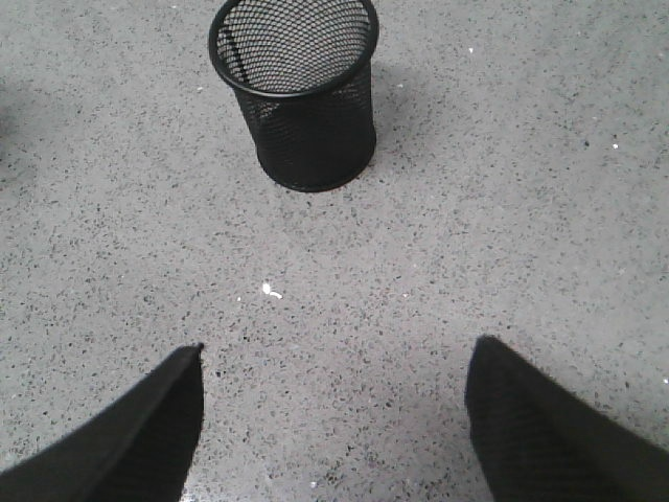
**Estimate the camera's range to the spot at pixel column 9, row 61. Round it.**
The camera is 17 in from the spot at pixel column 9, row 61.

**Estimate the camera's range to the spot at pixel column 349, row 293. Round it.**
The camera is 12 in from the spot at pixel column 349, row 293.

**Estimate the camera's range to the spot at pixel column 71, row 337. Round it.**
The camera is 12 in from the spot at pixel column 71, row 337.

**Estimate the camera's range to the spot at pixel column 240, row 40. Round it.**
The camera is 12 in from the spot at pixel column 240, row 40.

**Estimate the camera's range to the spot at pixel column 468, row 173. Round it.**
The camera is 13 in from the spot at pixel column 468, row 173.

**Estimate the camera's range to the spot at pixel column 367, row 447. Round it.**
The camera is 10 in from the spot at pixel column 367, row 447.

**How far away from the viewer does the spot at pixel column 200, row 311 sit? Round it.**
Its depth is about 12 in.

